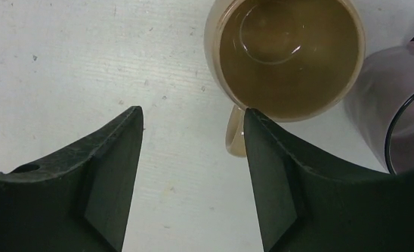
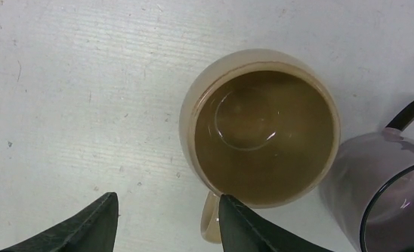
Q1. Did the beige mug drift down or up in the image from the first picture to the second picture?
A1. down

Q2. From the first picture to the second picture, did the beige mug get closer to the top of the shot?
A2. no

